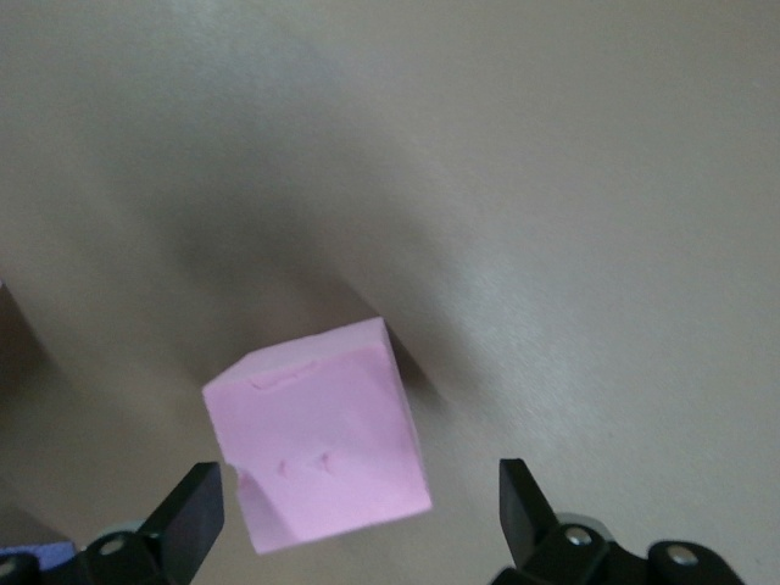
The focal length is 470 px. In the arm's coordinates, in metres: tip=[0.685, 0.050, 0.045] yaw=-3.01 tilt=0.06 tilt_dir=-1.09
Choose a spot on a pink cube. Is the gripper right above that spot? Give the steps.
Pink cube: pixel (324, 445)
Going straight down, the gripper lands at: (361, 466)
Error right in the picture ≈ -0.010 m
Error up in the picture ≈ 0.014 m
Picture right, in the arm's axes = (cos(yaw), sin(yaw)) = (cos(-3.01), sin(-3.01)) = (-0.991, -0.131)
Picture up, in the arm's axes = (-sin(yaw), cos(yaw)) = (0.131, -0.991)
Move = error right · picture right + error up · picture up = -0.010 · (-0.991, -0.131) + 0.014 · (0.131, -0.991) = (0.012, -0.013) m
Goal = tip + move = (0.685, 0.050) + (0.012, -0.013) = (0.697, 0.037) m
Length of the move = √(0.012² + (-0.013)²) = 0.018 m
Lined up (within 0.02 m)? 0.018 < 0.02, so yes
